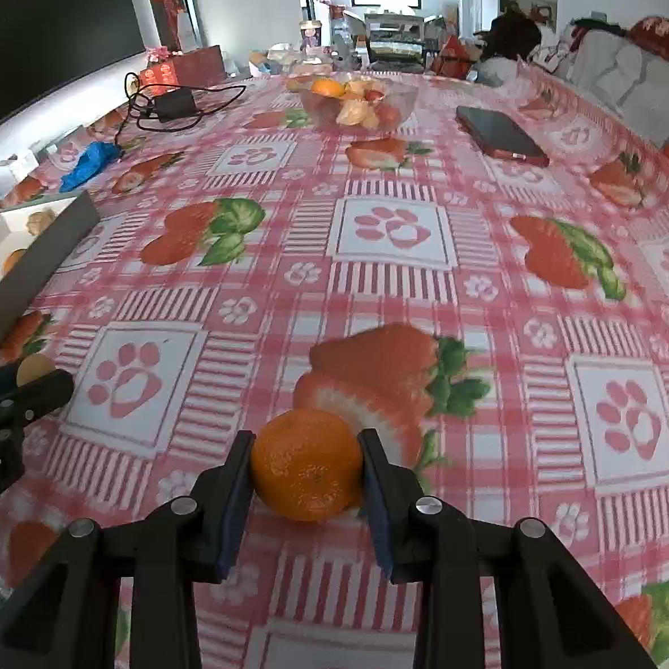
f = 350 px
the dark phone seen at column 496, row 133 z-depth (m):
0.28
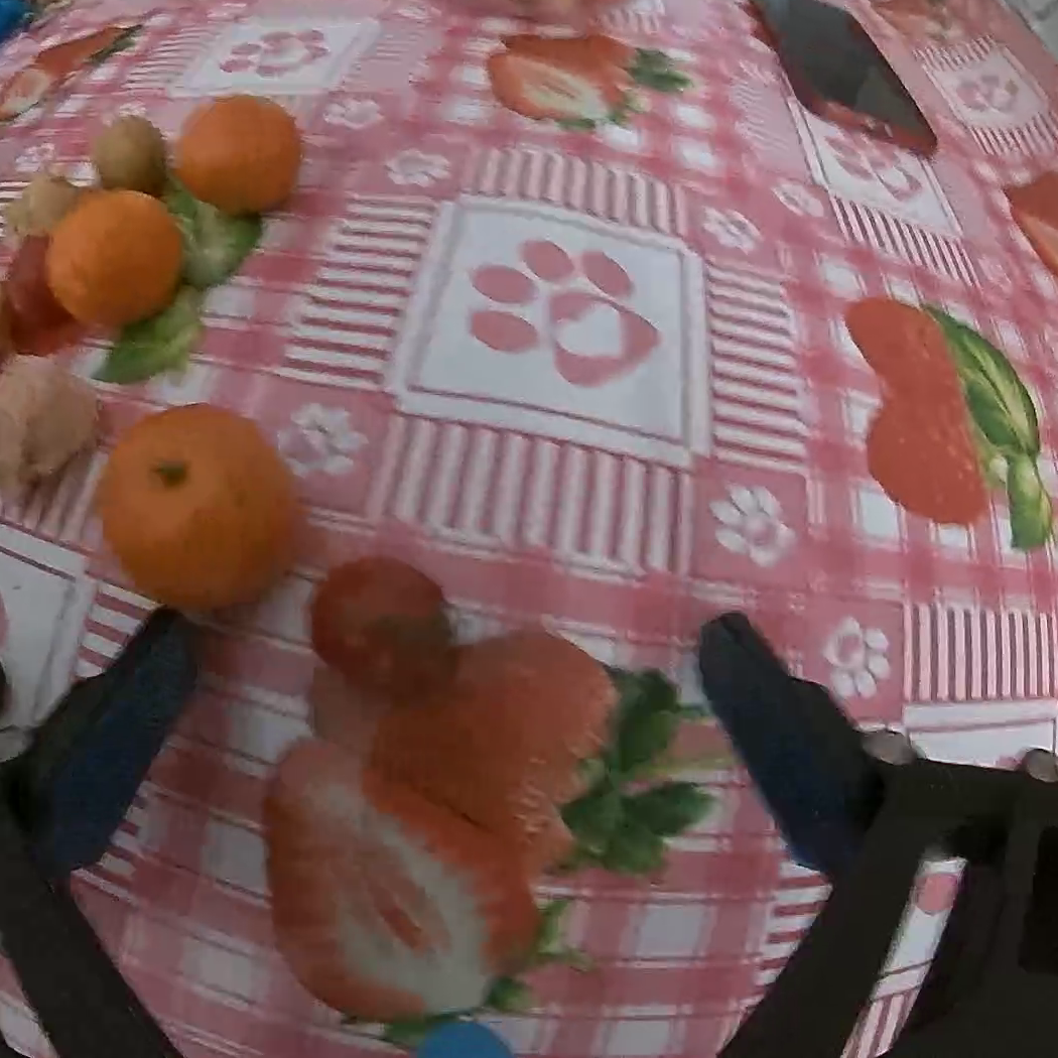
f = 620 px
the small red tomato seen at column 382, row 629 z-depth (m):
0.10
